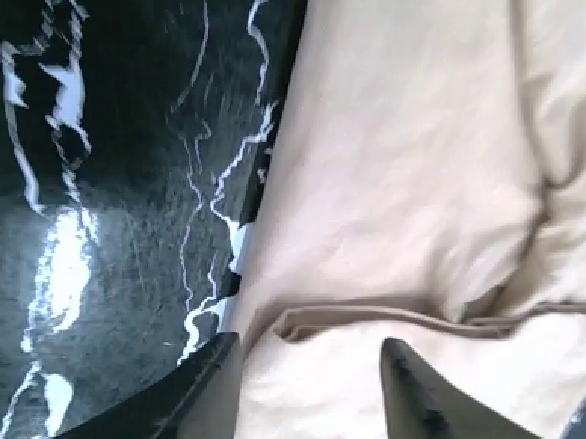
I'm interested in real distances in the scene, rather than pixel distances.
A straight line from the spot at pixel (230, 287) to the spot at pixel (275, 420) would be 2.5 inches long.
Looking through the camera, the spot at pixel (230, 287) is about 8.1 inches away.
Of the spot at pixel (203, 436) and the spot at pixel (61, 402), the camera is closer to the spot at pixel (203, 436).
The spot at pixel (222, 168) lies at a distance from the spot at pixel (61, 402) of about 3.7 inches.
Of the spot at pixel (275, 420) and the spot at pixel (222, 53), the shallower in depth is the spot at pixel (222, 53).
From the lens, the spot at pixel (222, 168) is about 7.2 inches away.
The distance separating the spot at pixel (222, 53) and the spot at pixel (314, 101) is roughly 1.2 inches.
